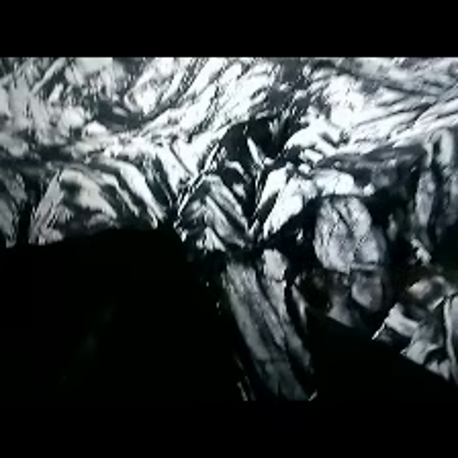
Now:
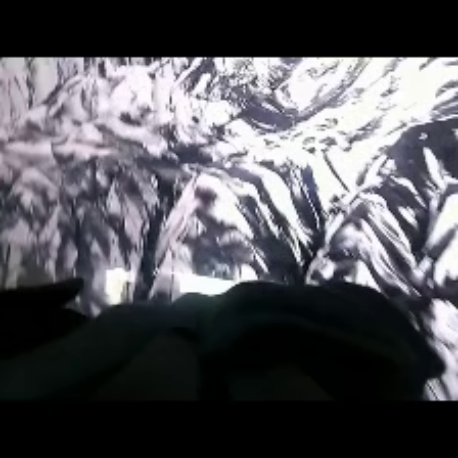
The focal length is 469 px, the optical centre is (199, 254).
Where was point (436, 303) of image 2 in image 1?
[267, 252]
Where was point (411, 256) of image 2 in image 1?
[244, 220]
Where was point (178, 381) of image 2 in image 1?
on the gripper
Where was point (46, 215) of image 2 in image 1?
out of view
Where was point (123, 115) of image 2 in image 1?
out of view
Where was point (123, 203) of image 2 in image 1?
out of view
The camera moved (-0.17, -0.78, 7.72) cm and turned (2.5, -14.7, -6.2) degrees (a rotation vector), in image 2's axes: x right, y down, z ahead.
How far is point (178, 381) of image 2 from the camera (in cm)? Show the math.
Match in image 1: it moves with the camera, so can't triangulate
Depth by eye ≈ 10.8 cm
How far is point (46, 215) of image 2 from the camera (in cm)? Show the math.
Match in image 1: out of view, so can't triangulate
Depth by eye ≈ 57.6 cm
